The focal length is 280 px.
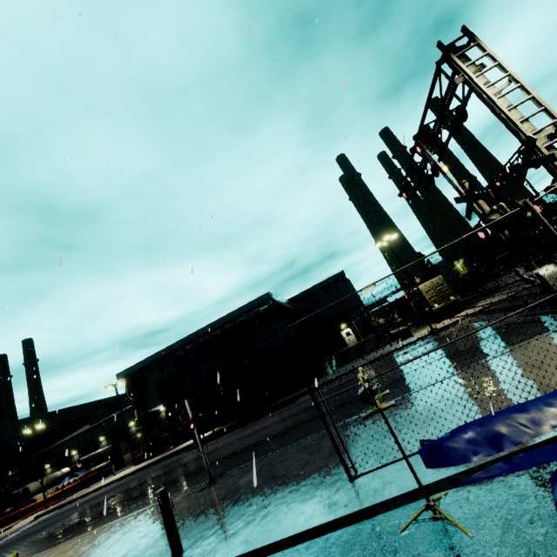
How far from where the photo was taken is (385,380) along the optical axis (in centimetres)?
1398

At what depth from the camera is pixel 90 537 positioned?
10094 mm

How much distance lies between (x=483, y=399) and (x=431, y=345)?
13.4m

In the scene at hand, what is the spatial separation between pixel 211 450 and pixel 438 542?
1872cm

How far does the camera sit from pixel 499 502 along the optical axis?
10.7 feet

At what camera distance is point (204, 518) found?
6.70 meters

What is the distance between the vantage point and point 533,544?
2.62 metres

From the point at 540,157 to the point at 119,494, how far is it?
27392mm

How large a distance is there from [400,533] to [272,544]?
2.07 metres

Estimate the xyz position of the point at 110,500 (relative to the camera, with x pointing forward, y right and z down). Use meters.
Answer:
(17.95, -10.80, 14.33)

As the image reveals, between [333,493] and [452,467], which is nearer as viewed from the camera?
[452,467]

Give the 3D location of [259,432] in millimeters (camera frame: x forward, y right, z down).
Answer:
(16703, -1122, 9213)

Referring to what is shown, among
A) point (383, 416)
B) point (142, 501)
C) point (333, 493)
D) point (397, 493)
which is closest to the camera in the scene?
point (383, 416)

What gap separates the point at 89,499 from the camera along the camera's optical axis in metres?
24.1

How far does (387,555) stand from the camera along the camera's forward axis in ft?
10.8

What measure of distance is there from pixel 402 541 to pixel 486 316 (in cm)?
1903

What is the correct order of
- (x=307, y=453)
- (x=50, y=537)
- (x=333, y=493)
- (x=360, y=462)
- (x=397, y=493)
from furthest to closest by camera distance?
1. (x=50, y=537)
2. (x=307, y=453)
3. (x=360, y=462)
4. (x=333, y=493)
5. (x=397, y=493)

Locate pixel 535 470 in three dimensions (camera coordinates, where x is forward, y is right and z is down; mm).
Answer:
(3484, 3218, 2401)

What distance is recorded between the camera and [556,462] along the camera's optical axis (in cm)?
345

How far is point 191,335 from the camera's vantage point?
32.6m

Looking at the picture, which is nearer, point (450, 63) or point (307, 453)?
point (307, 453)

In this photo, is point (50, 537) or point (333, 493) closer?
point (333, 493)

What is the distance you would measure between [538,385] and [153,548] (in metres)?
8.87
